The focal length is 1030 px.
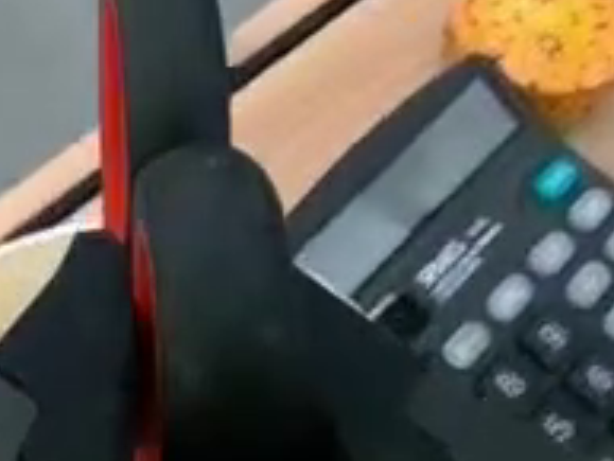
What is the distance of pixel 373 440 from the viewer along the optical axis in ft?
0.228

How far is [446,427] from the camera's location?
0.233ft

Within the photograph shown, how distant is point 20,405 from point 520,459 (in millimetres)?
31

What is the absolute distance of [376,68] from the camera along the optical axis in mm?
447

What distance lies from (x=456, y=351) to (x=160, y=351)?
0.925 feet

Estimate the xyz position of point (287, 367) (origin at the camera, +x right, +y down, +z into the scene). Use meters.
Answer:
(-0.002, 0.010, 0.077)

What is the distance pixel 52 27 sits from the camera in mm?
1608

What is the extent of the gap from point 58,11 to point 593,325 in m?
1.409

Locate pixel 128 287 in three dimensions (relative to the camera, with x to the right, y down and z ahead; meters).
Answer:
(-0.016, 0.005, 0.090)

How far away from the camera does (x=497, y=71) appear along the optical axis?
1.284ft

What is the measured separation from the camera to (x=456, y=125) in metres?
0.383

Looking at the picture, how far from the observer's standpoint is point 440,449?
0.222ft

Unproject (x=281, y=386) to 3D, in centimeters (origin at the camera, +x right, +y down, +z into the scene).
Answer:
(-0.2, 1.1, 7.6)

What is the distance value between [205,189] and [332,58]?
1.217 feet

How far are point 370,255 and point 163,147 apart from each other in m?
0.258

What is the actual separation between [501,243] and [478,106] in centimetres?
5.1

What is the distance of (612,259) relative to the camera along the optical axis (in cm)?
37.6

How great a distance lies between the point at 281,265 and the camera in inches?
3.36
